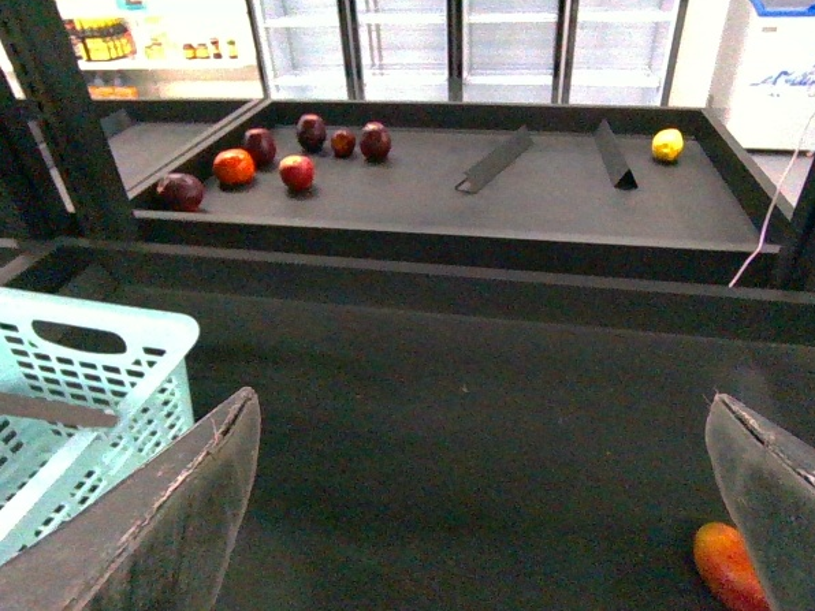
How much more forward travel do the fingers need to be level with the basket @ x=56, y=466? About 186 millimetres.
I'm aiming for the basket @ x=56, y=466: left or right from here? Left.
